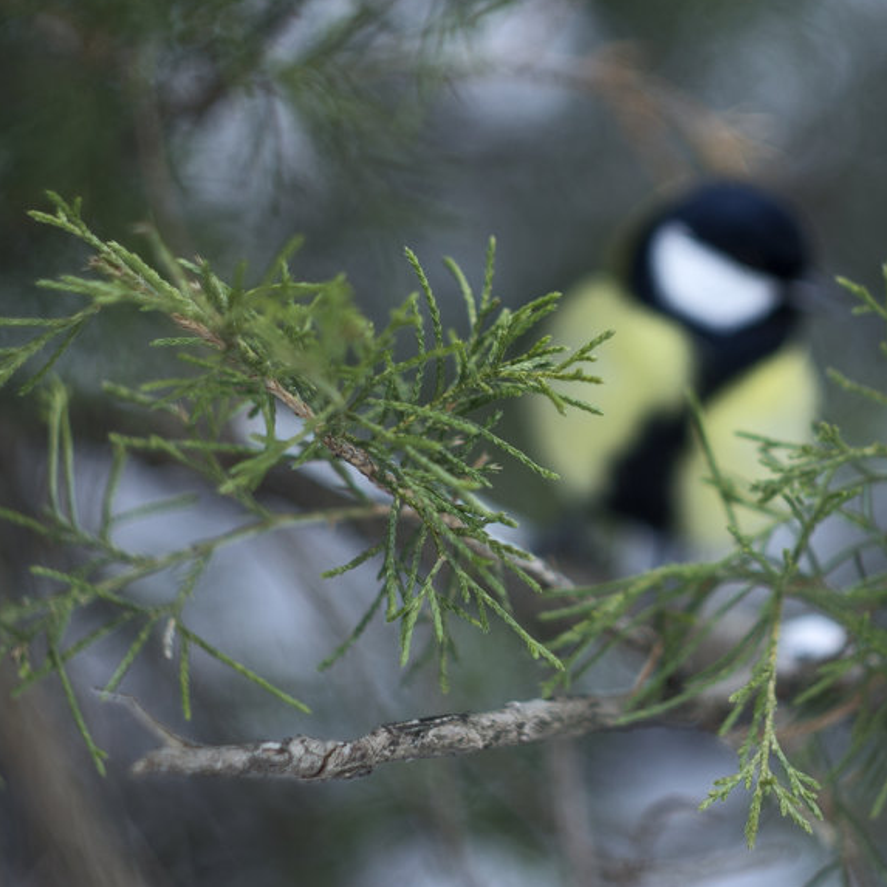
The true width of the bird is 5.8 cm.
